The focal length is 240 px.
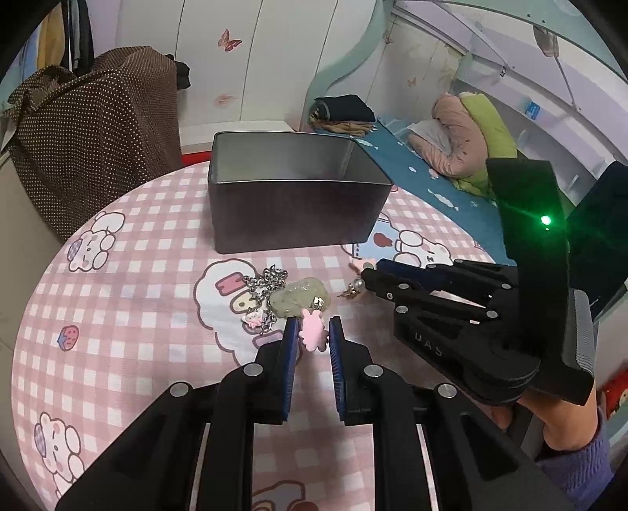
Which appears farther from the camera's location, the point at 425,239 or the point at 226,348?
the point at 425,239

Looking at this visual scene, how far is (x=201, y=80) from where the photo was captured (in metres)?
0.913

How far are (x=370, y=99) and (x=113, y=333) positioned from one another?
5.797 ft

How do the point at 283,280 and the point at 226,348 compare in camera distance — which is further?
the point at 283,280

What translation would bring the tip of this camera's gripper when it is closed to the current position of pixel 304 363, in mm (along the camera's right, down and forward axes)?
(-7, 31, 20)

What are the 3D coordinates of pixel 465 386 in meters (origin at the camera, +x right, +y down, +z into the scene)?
(0.069, 0.057, 0.085)

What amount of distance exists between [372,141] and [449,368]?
4.528 feet

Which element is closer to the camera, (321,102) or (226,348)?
(226,348)

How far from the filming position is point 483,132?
3.166 ft

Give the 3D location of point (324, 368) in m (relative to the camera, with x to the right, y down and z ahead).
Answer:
(0.006, 0.070, 0.150)

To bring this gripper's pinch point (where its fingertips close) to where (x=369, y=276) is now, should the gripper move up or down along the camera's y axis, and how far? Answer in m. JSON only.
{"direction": "up", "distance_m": 0.024}

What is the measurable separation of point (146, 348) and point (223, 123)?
1.392 m

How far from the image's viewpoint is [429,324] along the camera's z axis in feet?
0.389

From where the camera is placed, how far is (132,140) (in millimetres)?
435

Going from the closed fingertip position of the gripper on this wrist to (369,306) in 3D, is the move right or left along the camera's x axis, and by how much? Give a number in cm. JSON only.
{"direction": "right", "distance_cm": 4.3}

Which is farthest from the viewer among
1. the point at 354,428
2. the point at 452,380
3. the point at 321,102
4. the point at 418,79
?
the point at 418,79

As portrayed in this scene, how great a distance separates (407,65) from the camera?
1170 millimetres

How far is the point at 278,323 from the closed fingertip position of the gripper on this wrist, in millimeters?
44

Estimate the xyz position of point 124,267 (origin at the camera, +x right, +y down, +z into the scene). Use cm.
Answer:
(-16.3, 0.4, 16.0)

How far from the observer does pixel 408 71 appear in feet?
3.987

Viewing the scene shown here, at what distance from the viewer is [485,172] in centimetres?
103.8

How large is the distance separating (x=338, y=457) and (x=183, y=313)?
0.464 ft

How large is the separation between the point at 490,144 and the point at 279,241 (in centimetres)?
140.9

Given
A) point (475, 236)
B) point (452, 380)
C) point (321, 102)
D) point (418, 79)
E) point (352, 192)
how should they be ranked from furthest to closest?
point (418, 79), point (321, 102), point (475, 236), point (352, 192), point (452, 380)

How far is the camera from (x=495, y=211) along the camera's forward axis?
1.115 meters

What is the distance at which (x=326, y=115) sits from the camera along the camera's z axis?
111.0cm

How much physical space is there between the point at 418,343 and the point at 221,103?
57.53 inches
